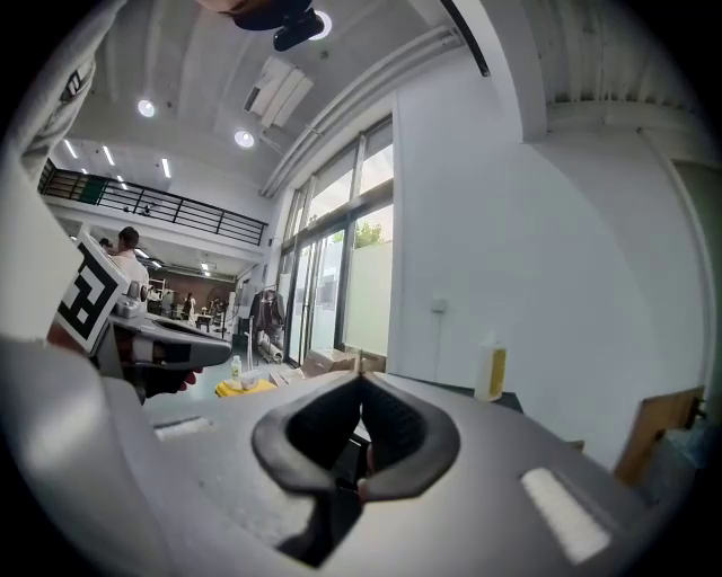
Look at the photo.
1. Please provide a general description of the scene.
The photo shows a bright, high-ceilinged indoor space with white walls, tall windows and an upper level bordered by a dark railing. Black gripper jaws occupy the foreground, and another device bearing a black-and-white marker is visible on the left. People can be seen in the background, along with a rack of hanging clothes near the windows.
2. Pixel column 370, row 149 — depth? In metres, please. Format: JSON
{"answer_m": 2.48}
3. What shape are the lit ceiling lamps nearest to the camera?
They are round.
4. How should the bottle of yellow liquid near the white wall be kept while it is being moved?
Upright, with a gentle grip.
